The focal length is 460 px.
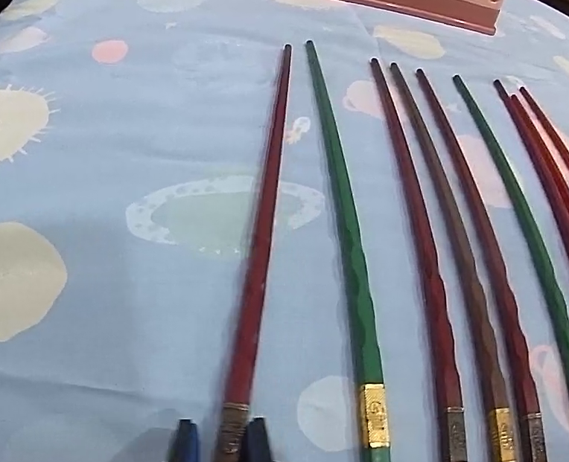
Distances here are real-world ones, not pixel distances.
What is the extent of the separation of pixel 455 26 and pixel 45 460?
0.386 m

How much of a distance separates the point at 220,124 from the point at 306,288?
0.087 m

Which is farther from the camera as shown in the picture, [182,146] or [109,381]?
[182,146]

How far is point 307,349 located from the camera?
5.54 inches

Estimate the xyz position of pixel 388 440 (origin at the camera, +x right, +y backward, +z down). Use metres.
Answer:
(0.033, -0.124, 0.061)

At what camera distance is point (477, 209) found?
19.2 cm

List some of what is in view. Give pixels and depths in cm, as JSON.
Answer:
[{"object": "blue patterned tablecloth", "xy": [42, 143], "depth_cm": 17.7}]

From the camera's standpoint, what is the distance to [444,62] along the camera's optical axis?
27.8cm

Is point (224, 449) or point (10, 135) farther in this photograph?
point (10, 135)

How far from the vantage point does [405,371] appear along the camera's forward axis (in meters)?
0.142

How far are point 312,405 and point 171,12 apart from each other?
24.7 cm

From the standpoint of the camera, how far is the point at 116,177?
170 mm

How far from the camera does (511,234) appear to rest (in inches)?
7.54

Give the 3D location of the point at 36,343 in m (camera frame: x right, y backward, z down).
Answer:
(-0.077, -0.124, 0.033)

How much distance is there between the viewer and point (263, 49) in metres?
0.245

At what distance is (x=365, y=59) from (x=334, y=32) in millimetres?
33

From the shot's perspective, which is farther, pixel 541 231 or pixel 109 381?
pixel 541 231

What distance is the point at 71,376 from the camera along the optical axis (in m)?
0.120
